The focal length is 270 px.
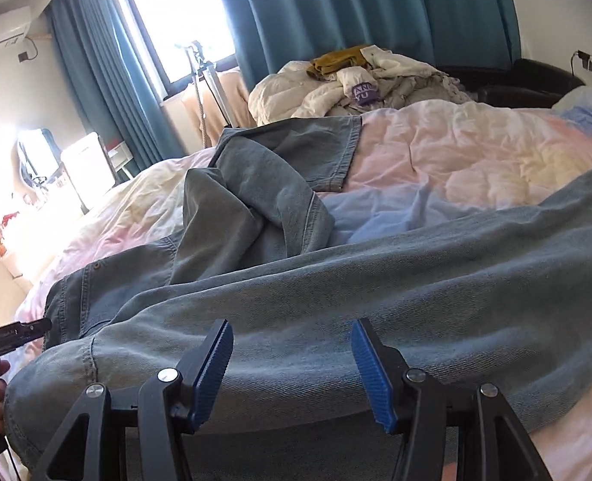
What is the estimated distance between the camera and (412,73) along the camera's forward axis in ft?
2.58

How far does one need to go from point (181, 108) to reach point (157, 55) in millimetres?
503

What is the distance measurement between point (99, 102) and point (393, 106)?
6.322ft

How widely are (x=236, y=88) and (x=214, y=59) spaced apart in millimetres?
301

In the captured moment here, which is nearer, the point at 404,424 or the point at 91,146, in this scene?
the point at 404,424

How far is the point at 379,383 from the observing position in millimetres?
77

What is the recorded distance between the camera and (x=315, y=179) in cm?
39.7

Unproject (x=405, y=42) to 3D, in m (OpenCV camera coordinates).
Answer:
(0.601, -1.089, 1.046)

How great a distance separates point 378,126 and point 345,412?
1.567ft

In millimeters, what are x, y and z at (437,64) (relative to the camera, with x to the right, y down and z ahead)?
(790, -998, 1075)

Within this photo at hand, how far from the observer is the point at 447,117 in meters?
0.42

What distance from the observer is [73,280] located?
10.90 inches

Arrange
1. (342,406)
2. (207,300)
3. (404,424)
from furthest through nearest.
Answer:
(207,300) > (342,406) > (404,424)

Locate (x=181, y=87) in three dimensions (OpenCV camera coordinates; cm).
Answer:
(-77.8, -107.0, 148.1)

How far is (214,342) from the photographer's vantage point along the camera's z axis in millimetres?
97

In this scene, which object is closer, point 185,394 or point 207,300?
point 185,394

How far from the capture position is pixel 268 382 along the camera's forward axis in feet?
0.40

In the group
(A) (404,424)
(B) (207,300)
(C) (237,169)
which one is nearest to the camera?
(A) (404,424)

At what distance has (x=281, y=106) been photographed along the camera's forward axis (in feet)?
3.24

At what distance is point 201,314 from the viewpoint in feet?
0.60

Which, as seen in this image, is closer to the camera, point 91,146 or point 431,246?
point 431,246

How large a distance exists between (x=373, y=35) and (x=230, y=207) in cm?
139.3

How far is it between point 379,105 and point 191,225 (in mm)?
855
